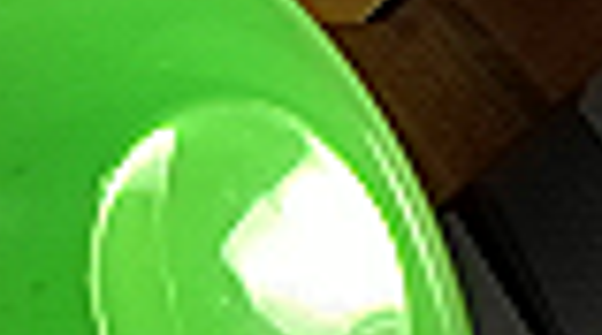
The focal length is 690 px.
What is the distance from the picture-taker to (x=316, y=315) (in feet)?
0.571

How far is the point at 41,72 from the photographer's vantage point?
17.9 centimetres

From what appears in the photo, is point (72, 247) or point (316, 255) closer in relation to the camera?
point (316, 255)

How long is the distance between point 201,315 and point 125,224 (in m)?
0.034

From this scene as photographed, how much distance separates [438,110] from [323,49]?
0.981m

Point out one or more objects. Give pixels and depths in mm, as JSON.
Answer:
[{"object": "green bowl", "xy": [110, 201], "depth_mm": 201}]

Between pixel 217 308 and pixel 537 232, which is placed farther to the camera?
pixel 537 232

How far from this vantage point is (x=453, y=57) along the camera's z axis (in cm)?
104.6

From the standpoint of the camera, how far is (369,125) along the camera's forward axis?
11.4 centimetres

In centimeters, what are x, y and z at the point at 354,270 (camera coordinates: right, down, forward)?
(1.3, 2.5, 16.8)

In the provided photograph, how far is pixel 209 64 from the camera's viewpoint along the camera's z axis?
0.562 feet

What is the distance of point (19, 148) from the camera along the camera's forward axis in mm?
188

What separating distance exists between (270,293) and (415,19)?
95.5 centimetres

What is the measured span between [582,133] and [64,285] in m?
0.602

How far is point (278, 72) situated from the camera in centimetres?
16.0

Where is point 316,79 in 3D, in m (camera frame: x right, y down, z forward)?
(0.003, -0.019, 0.145)

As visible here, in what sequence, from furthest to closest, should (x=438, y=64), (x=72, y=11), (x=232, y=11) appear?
(x=438, y=64) → (x=72, y=11) → (x=232, y=11)

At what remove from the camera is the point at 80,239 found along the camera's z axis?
0.201 metres
